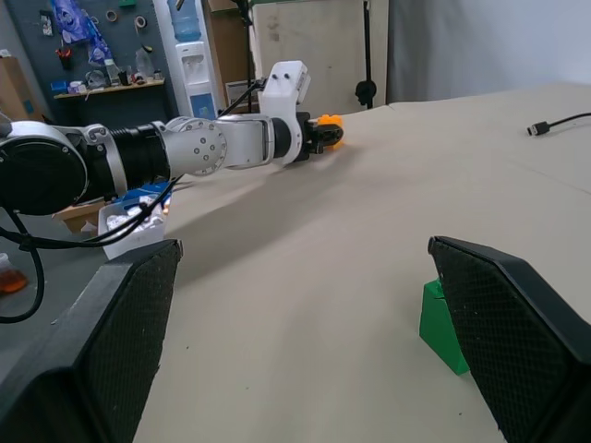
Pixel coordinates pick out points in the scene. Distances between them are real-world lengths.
The spot at pixel (140, 368) lies at a distance from the spot at pixel (519, 181) of about sixteen inches.
The depth at the spot at pixel (519, 181) is fourteen inches.
Judging by eye, the spot at pixel (227, 155) is fifteen inches from the camera.
The estimated depth of the spot at pixel (329, 314) from the camera is nine inches.
From where the picture was taken, the spot at pixel (25, 194) is about ten inches away.
The segment joining the spot at pixel (227, 155) and the spot at pixel (325, 359) has a length of ten inches.
The distance between the lens and the spot at pixel (326, 333) is nine inches.
